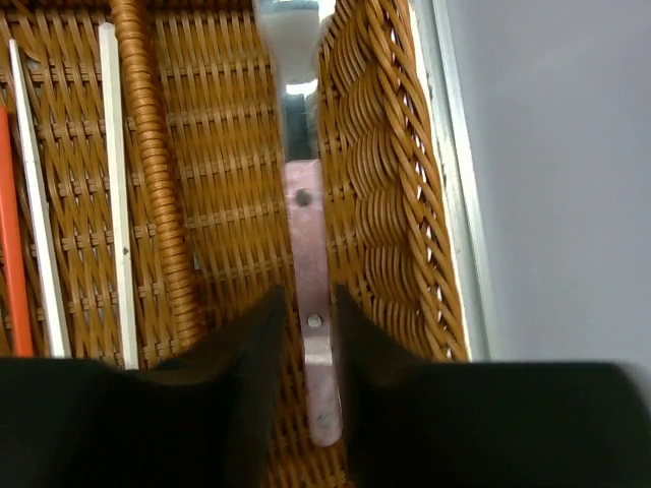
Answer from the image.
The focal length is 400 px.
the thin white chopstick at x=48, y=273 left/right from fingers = Left by 11.0 centimeters
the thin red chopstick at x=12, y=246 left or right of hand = Left
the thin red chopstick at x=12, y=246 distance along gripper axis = 2.1 centimeters
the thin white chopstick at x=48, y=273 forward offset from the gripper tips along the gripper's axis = 1.4 centimeters
